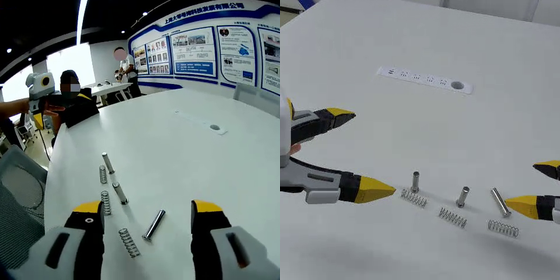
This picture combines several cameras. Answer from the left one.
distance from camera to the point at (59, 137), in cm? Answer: 55.3 centimeters.
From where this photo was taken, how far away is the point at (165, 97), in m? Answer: 0.829 meters.
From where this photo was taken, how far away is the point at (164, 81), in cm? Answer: 312.5 centimeters.
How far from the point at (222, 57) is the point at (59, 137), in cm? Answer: 240.2 centimeters.
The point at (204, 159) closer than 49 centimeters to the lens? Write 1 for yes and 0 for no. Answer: 1
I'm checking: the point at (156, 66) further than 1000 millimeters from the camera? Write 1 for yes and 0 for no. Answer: 1
